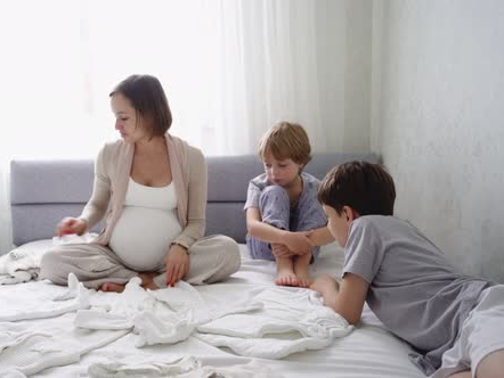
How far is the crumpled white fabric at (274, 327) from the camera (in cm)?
109.5
